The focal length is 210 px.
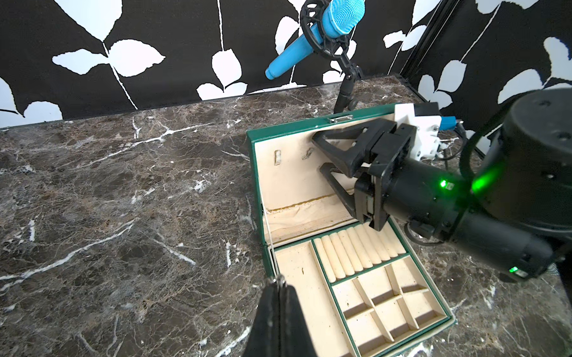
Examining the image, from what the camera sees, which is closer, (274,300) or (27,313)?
(274,300)

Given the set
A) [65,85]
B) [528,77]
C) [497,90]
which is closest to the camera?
[65,85]

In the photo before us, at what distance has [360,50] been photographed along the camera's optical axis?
65.9cm

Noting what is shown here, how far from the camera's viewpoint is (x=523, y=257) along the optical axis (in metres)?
0.15

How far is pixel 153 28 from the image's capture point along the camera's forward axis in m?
0.42

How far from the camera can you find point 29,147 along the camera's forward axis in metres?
0.42

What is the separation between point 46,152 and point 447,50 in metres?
1.08

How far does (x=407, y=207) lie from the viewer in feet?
0.64

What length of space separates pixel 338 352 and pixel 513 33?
2.589ft

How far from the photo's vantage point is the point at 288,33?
1.739 ft

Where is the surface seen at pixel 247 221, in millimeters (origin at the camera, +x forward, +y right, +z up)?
(402, -73, -75)

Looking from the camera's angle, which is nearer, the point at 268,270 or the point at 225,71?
the point at 268,270

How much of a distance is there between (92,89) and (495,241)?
2.285 ft

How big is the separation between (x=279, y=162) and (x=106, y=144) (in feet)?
1.37

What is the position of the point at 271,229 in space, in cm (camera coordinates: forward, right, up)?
(34.1, -2.4, -7.5)

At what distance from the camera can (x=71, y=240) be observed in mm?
340

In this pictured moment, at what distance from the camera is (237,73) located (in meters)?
0.56
